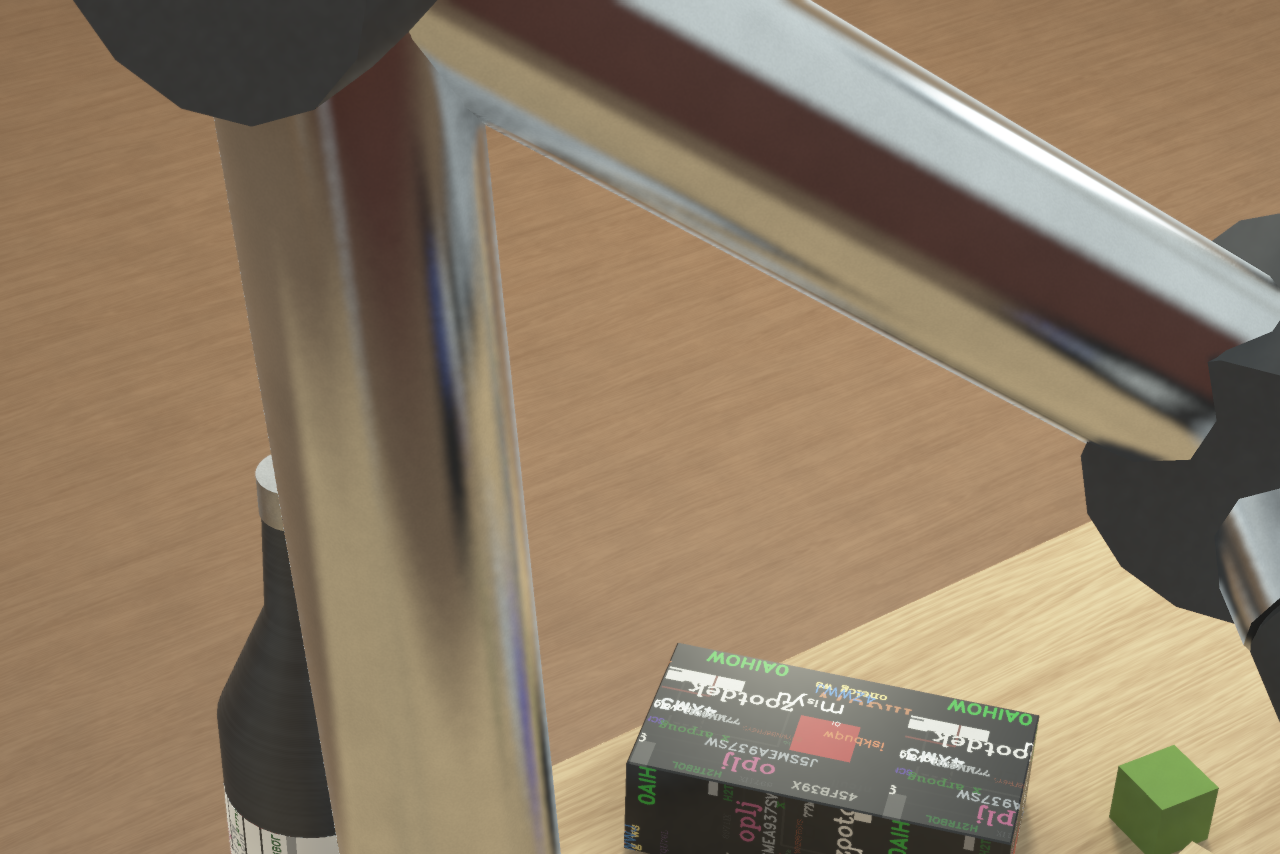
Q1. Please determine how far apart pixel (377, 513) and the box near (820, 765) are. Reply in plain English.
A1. The real-world distance between pixel (377, 513) and the box near (820, 765) is approximately 49 cm.

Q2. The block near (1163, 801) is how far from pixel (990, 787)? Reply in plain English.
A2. The 3D distance between pixel (990, 787) and the block near (1163, 801) comes to 9 cm.

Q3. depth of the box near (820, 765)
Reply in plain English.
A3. The range from the camera to the box near (820, 765) is 111 cm.

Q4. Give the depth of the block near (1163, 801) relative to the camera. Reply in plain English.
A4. From the look of it, the block near (1163, 801) is 113 cm from the camera.

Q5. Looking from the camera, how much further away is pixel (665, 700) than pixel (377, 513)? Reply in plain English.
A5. Measured from the camera, pixel (665, 700) sits behind pixel (377, 513) by 48 cm.

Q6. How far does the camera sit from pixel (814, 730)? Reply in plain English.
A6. From the viewpoint of this photo, pixel (814, 730) is 113 cm away.

